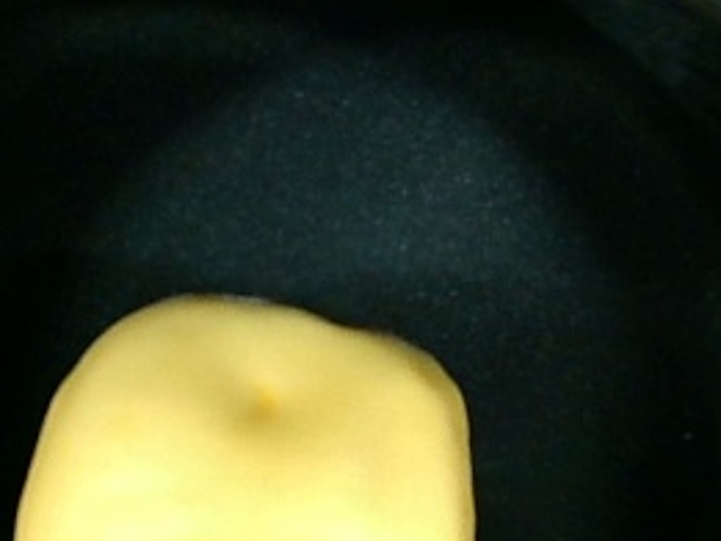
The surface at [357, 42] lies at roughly 6.4 inches from the camera.
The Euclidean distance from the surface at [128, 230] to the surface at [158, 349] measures 2.3 inches.
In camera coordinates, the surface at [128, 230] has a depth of 6.9 inches.
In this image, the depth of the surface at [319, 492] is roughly 4.4 inches.
